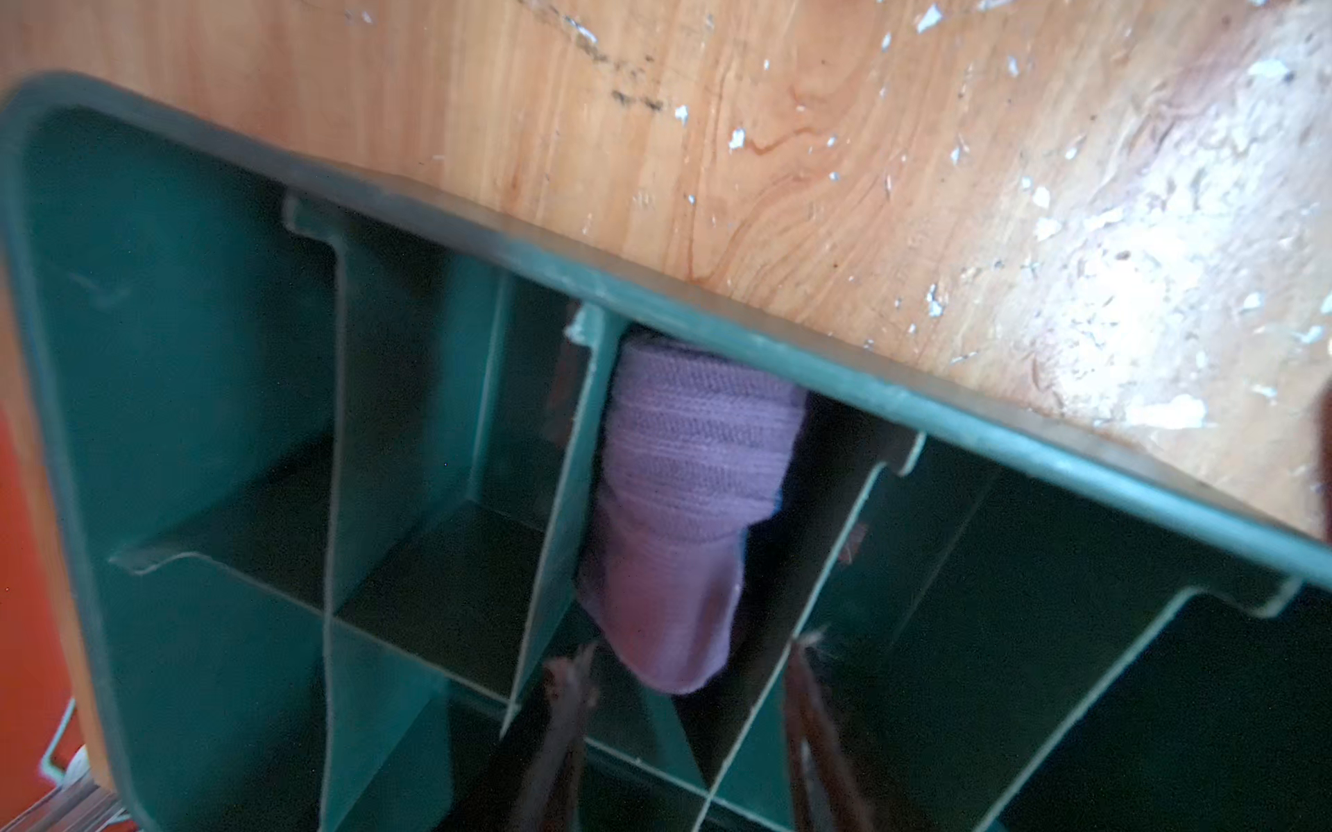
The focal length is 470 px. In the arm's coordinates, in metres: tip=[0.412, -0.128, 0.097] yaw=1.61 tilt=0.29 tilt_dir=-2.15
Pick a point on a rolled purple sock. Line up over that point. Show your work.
Rolled purple sock: pixel (685, 504)
Going straight down, the gripper lands at: (691, 598)
Offset right in the picture ≈ -0.002 m
Offset up in the picture ≈ 0.023 m
Picture right, in the arm's axes = (cos(yaw), sin(yaw)) = (cos(1.61), sin(1.61)) = (-0.039, 0.999)
Picture up, in the arm's axes = (-sin(yaw), cos(yaw)) = (-0.999, -0.039)
Move = offset right × picture right + offset up × picture up = -0.002 × (-0.039, 0.999) + 0.023 × (-0.999, -0.039) = (-0.023, -0.003) m
Target = tip + move = (0.412, -0.128) + (-0.023, -0.003) = (0.389, -0.131) m
Distance to move = √((-0.023)² + (-0.003)²) = 0.023 m
Already lined up (within 0.02 m)? 0.023 ≥ 0.02, so no
